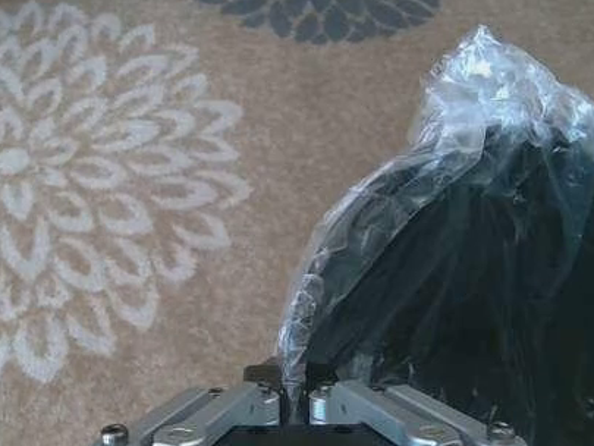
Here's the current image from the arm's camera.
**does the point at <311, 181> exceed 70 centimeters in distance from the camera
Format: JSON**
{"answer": false}

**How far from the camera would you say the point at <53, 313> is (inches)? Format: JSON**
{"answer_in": 18.3}

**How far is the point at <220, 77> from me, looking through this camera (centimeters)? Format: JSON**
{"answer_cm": 62.5}

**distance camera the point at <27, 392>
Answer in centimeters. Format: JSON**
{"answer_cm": 43.1}

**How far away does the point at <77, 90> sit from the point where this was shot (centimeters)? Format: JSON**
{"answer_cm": 59.3}

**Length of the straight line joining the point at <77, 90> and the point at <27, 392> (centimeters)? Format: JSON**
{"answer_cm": 31.6}

